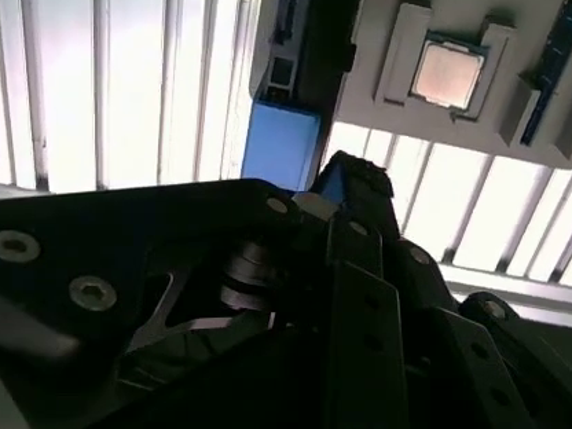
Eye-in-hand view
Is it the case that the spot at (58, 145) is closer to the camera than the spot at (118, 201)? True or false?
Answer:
False.
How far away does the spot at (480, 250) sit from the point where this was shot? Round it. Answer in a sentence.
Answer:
The camera is 15 inches from the spot at (480, 250).
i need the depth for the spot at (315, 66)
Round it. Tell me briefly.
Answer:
Maybe 6 inches.
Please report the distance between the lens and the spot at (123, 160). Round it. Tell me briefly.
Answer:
Approximately 14 inches.
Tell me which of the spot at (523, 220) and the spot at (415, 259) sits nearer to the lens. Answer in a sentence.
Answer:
The closer one is the spot at (415, 259).
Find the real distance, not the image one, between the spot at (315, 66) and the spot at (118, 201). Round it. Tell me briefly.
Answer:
Looks like 3 inches.
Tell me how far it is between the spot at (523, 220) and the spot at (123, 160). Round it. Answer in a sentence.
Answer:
I get 10 inches.
